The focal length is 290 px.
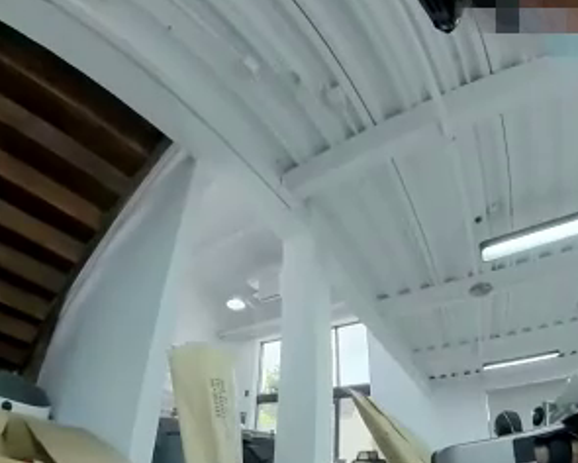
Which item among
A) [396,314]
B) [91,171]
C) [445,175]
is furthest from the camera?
[396,314]

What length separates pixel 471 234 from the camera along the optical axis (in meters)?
2.189

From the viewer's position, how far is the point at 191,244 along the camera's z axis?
1352 millimetres

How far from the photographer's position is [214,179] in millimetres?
1776

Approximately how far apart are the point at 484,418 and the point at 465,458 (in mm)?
6935

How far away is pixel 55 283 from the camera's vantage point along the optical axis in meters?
1.618

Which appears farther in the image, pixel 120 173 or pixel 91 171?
pixel 120 173

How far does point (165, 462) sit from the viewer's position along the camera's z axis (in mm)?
871

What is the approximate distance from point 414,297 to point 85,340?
311.2 centimetres

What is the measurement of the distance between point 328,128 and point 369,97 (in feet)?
0.974

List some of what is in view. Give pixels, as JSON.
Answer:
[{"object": "packet", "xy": [214, 407]}]

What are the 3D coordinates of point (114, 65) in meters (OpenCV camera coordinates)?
(-0.746, -0.832, 1.238)

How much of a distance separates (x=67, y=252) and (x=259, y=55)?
1613mm

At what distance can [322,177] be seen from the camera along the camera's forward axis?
192.9 cm

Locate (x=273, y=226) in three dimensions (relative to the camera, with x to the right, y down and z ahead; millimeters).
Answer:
(-105, -36, 2098)

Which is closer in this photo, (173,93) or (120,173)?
(173,93)

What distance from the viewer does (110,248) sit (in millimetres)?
1915

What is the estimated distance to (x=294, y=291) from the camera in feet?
6.180
